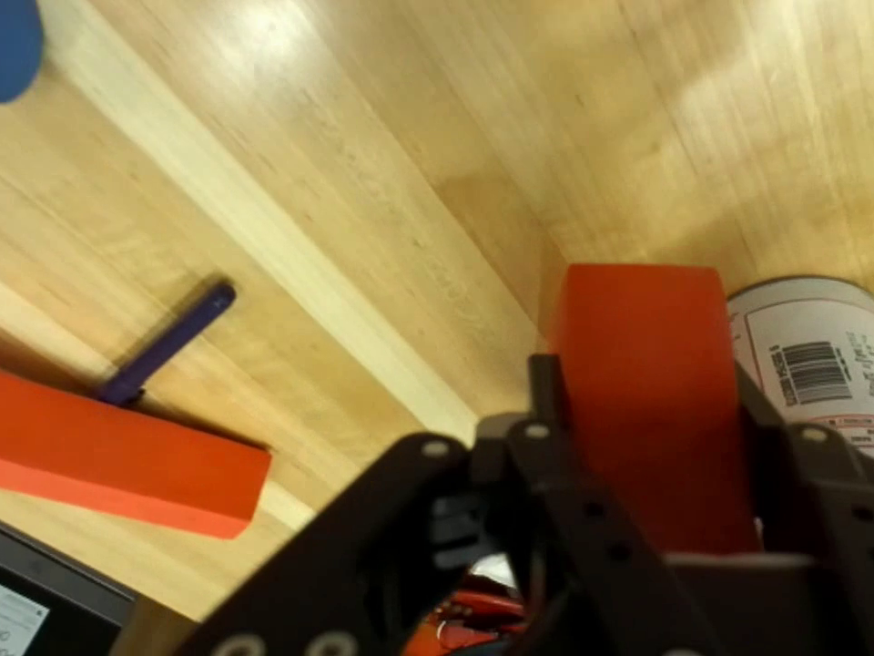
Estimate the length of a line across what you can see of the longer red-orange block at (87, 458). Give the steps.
Real size ≈ 4.6 cm
Edges: (75, 505), (103, 403)
Size in the image = √((103 − 75)² + (505 − 403)²) = 106 px
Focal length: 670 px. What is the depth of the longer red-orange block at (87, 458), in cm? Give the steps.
Distance = focal length × real size ÷ size in the image = 670 × 4.6 ÷ 106 = 29.1 cm
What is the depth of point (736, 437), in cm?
14.2
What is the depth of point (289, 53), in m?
0.194
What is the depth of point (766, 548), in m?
0.131
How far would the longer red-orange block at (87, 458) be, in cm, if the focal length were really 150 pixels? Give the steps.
Distance = focal length × real size ÷ size in the image = 150 × 4.6 ÷ 106 = 6.5 cm
